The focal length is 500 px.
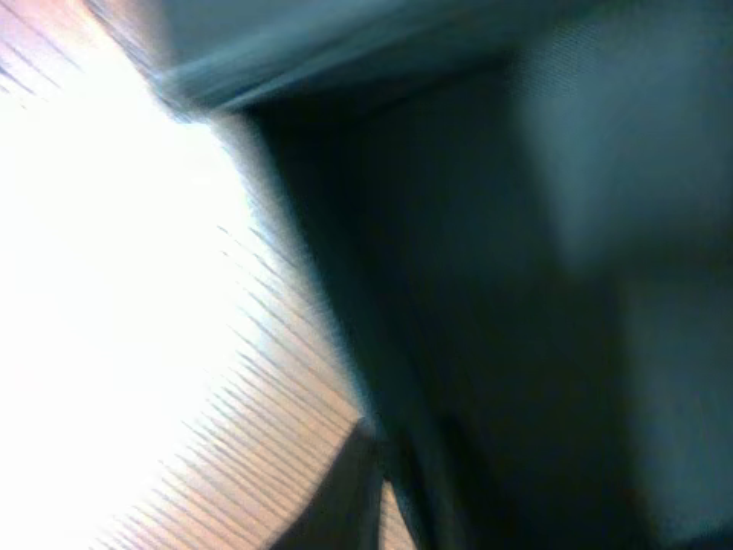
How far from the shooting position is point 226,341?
16.3 cm

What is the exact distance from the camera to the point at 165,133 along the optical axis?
14.8 centimetres

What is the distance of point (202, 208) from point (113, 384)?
68 millimetres

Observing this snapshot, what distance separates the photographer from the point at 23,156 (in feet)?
0.501

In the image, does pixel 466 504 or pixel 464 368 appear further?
pixel 464 368

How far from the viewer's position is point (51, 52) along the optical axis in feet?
0.475

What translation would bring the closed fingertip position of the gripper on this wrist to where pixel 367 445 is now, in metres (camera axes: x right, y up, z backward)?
(-0.006, 0.006, 0.012)

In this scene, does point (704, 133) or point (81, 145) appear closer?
point (704, 133)

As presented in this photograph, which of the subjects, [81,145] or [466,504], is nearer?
[466,504]

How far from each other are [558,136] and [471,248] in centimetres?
3.9

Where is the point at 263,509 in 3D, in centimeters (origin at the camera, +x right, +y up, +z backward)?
(-3.6, -8.3, -17.9)

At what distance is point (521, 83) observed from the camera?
131mm

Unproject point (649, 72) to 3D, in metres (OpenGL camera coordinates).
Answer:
(0.077, 0.055, -0.129)

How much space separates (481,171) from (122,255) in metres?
0.112

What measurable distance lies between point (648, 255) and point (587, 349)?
0.110 feet

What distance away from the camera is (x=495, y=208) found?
0.457 ft

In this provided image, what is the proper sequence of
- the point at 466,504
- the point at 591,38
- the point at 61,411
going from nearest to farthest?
the point at 466,504
the point at 591,38
the point at 61,411

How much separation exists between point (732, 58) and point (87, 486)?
24.4 cm

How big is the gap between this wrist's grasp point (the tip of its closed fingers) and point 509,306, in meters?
0.068

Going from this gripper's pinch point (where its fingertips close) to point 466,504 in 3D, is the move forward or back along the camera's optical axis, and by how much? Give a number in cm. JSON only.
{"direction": "back", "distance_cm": 2.6}

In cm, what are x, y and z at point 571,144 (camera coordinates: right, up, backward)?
(5.7, 3.6, -13.4)

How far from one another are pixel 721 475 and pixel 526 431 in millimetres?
63

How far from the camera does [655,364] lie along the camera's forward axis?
0.485ft

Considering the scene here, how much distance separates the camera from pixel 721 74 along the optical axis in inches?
5.01

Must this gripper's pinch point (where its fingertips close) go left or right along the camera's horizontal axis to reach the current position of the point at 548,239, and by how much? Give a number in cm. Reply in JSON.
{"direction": "right", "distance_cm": 4.7}

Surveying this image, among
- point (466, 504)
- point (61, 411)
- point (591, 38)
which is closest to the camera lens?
point (466, 504)

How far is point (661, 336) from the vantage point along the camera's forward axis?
14.6cm
